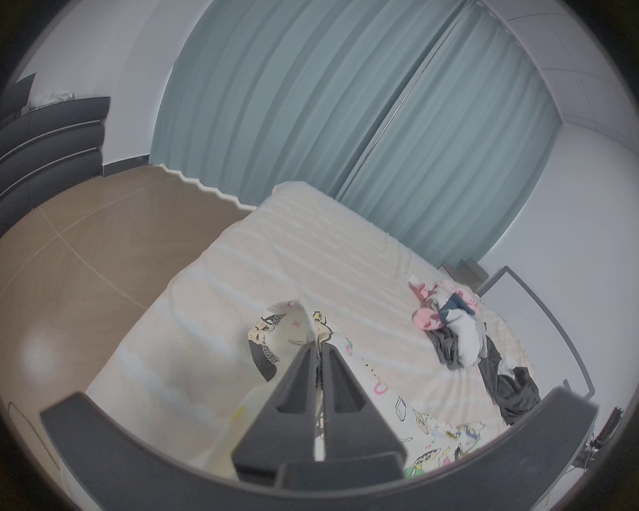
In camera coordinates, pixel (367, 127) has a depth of 95.0 centimetres.
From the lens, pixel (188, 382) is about 12.1 centimetres away.
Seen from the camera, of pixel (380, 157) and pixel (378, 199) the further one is pixel (378, 199).
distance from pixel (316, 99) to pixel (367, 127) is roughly 37.7 centimetres
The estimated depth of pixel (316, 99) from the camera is 87.3 centimetres.
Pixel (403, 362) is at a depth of 28.3 centimetres.
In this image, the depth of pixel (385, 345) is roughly 29.9 centimetres.
